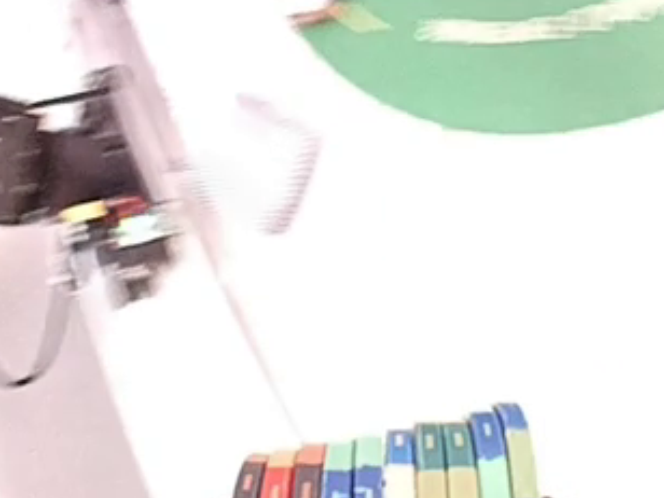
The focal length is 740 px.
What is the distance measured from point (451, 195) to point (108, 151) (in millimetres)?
279

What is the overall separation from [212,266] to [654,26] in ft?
0.99

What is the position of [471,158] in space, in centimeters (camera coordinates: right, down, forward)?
(6.4, -4.1, 33.1)

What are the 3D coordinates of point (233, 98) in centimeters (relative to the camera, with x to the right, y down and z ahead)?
(-6.4, -9.6, 46.5)

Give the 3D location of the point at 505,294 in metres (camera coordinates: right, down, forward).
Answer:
(0.075, 0.020, 0.314)

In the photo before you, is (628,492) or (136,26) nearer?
(628,492)

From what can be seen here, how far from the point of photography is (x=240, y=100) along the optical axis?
460 mm

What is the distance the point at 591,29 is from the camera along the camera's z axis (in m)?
0.29

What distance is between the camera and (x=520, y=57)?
0.31 m

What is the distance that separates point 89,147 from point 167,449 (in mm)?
215

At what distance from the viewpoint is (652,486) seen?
0.848ft

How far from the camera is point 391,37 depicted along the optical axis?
0.37m

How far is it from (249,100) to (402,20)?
12.7 cm

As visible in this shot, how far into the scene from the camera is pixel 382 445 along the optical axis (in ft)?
0.28

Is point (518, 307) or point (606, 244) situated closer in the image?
point (606, 244)

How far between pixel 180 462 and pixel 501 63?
1.061 feet

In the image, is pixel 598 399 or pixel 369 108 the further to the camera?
pixel 369 108

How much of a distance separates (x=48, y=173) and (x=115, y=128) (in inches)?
2.75

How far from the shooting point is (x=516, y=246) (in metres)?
0.31

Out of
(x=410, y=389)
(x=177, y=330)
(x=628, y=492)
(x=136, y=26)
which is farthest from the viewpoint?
(x=136, y=26)

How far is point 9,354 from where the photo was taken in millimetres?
697

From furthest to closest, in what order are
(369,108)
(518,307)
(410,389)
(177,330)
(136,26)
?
(136,26) → (177,330) → (369,108) → (410,389) → (518,307)

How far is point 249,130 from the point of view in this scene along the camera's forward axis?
450 mm
